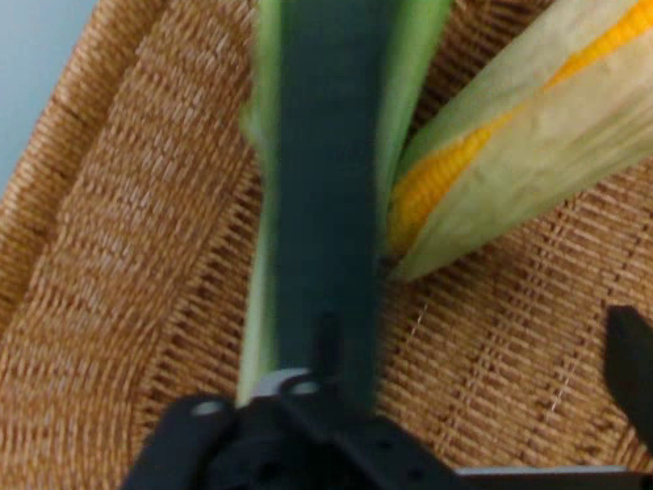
Operator: Please tell me the depth of the corn cob at (555, 111) as seen from the camera.
Robot: about 22.1cm
Operator: Please tell me the depth of pixel (37, 378) as seen from the camera.
Robot: about 30.9cm
Operator: Please tell me the depth of pixel (498, 294) as seen from the camera.
Robot: about 28.8cm
Operator: Please tell me the depth of pixel (438, 57) as seen from the camera.
Robot: about 30.0cm
Operator: Please tell me the depth of pixel (651, 318) as seen from the camera.
Robot: about 27.5cm
Operator: Please tell me the depth of pixel (222, 30) as seen from the camera.
Robot: about 30.5cm
Operator: Along the viewing direction, how far away is pixel (84, 267)?
Robot: about 30.9cm
Operator: Checking: how far is pixel (551, 380) from my camera right now?
Robot: about 28.2cm
